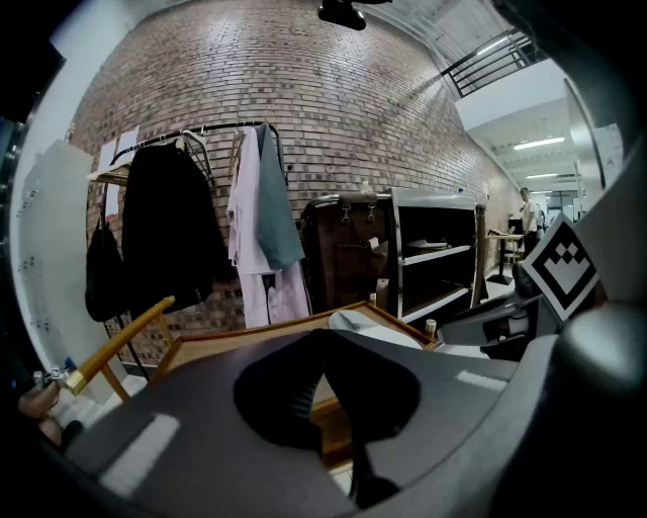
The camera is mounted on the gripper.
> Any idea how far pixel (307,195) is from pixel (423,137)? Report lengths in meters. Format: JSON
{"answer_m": 1.51}
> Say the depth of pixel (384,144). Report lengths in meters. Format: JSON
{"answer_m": 1.06}
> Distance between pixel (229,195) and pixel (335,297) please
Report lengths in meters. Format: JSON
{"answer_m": 0.74}
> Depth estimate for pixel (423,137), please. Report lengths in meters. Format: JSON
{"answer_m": 1.21}
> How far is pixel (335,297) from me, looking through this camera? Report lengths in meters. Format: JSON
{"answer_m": 0.60}
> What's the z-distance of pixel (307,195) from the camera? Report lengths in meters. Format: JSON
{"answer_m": 0.91}
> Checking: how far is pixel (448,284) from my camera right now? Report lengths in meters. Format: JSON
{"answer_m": 0.96}
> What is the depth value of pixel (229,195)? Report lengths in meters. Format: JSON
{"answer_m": 0.70}
